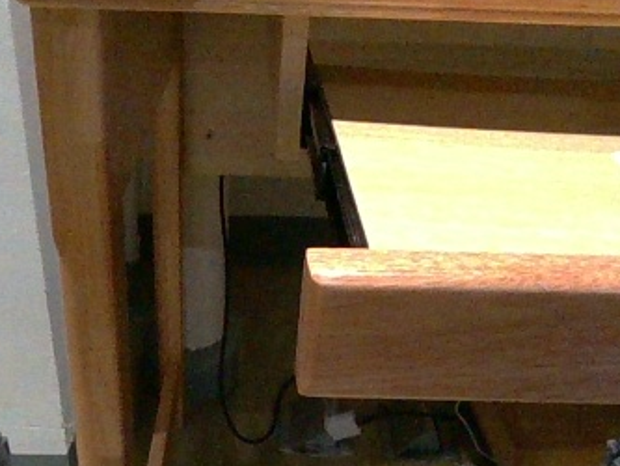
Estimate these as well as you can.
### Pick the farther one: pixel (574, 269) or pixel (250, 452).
pixel (250, 452)

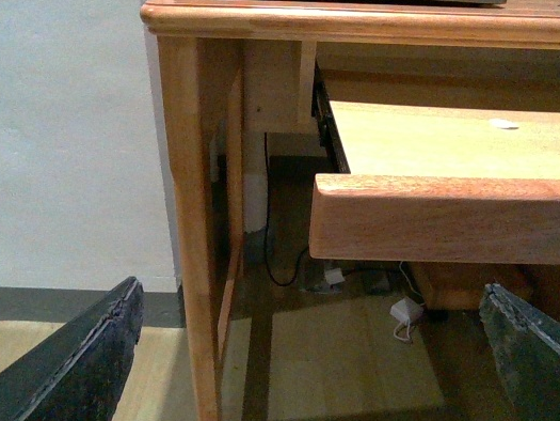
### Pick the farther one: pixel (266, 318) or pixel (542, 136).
pixel (266, 318)

